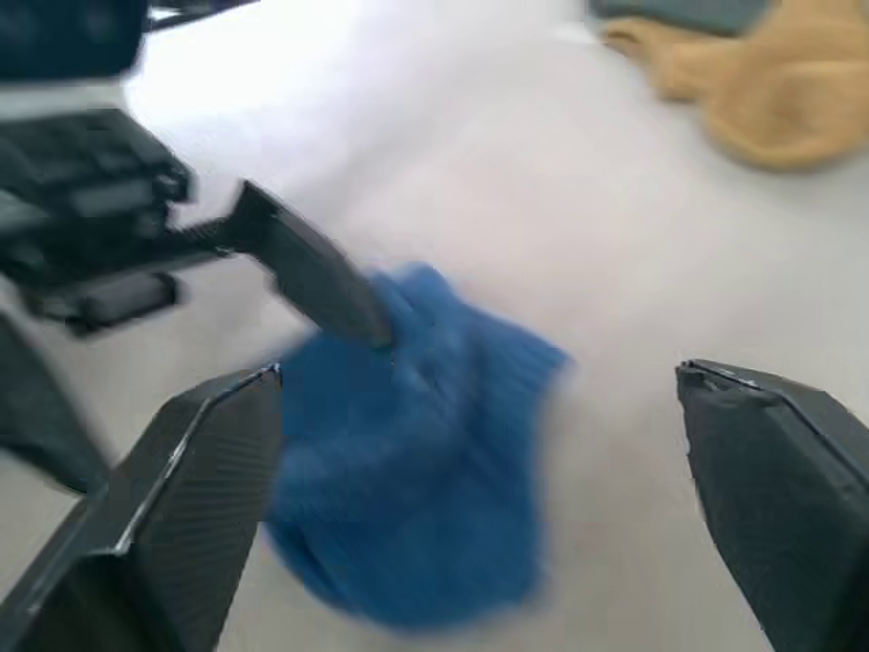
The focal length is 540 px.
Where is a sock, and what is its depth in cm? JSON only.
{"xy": [409, 476], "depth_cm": 14.4}
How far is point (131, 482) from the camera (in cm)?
6.1
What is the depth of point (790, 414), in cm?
6.9
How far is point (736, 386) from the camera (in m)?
0.082
